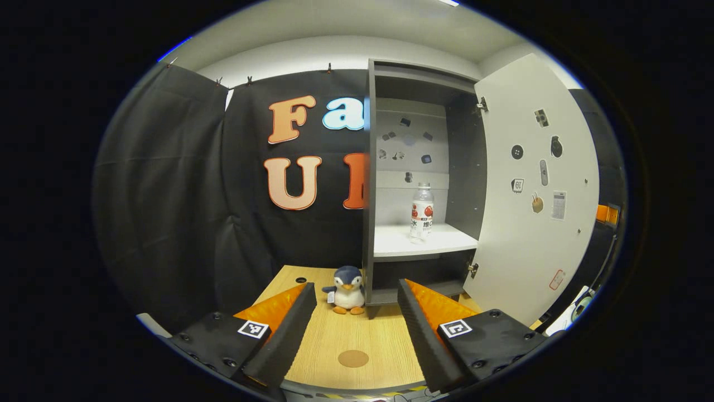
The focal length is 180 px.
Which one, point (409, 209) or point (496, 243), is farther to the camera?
point (409, 209)

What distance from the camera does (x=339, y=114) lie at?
2.931 feet

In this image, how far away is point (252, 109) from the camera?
84.4 cm

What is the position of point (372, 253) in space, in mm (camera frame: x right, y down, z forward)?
(45, 159, 468)

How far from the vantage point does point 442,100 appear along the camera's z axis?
58.6 centimetres

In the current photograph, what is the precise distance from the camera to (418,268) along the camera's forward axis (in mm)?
715

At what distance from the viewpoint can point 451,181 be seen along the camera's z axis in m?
0.706

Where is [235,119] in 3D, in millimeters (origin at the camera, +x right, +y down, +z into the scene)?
(-751, -588, 803)

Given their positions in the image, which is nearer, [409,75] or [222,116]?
[409,75]

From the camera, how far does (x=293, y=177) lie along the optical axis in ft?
3.014

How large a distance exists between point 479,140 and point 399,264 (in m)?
0.679

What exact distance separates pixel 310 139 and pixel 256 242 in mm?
776

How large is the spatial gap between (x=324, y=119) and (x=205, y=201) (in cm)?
84.0

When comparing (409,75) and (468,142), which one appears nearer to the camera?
(409,75)

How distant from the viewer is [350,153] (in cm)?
90.7

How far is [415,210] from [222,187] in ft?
3.267

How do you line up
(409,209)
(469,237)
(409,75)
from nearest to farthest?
(409,75) < (469,237) < (409,209)

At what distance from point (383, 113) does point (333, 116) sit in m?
0.328

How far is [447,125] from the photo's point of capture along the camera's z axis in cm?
69.5

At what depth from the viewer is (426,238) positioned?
0.531 metres

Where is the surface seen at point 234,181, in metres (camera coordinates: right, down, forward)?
(-0.709, -0.141, 0.856)

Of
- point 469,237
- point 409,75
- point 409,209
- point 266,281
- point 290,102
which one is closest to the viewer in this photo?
point 409,75

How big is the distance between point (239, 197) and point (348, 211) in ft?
2.152
